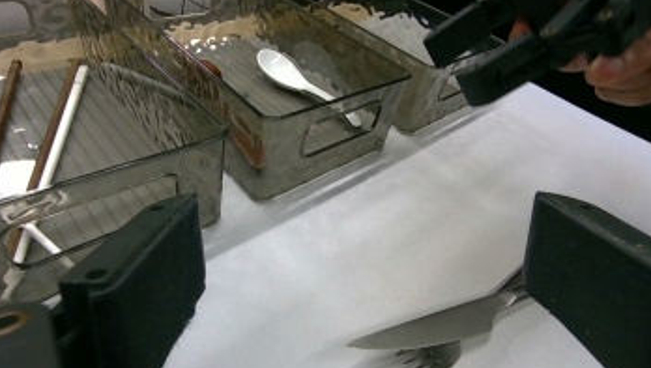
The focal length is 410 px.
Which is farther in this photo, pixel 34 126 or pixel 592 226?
pixel 34 126

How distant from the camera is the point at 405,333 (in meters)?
0.225

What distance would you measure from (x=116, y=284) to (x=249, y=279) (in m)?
0.197

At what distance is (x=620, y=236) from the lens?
0.234ft

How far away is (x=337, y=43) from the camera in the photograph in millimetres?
392

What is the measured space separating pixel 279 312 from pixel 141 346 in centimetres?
17.9

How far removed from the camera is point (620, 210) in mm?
388

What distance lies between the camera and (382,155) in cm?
37.8

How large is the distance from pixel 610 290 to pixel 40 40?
1.483ft

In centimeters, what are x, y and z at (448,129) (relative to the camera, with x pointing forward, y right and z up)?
(43.7, 13.3, 5.9)

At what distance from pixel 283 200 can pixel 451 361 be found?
0.523ft

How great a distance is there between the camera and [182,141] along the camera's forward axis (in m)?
0.288

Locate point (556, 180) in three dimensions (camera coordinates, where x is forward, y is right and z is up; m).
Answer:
(0.405, 0.234, 0.004)

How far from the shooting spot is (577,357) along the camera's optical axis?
10.07 inches

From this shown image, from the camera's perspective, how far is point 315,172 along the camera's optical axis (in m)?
0.326

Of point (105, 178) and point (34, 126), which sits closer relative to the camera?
point (105, 178)

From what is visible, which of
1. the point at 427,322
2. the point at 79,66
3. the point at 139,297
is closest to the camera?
the point at 139,297

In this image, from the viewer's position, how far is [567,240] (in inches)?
3.14

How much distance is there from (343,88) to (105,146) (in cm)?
21.9

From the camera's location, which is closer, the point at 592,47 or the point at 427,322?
the point at 592,47

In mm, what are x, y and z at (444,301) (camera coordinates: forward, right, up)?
(270, 80, -79)

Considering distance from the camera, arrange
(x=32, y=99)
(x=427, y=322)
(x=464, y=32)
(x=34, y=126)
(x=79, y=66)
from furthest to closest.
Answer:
(x=79, y=66)
(x=32, y=99)
(x=34, y=126)
(x=464, y=32)
(x=427, y=322)

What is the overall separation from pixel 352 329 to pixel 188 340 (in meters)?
0.094
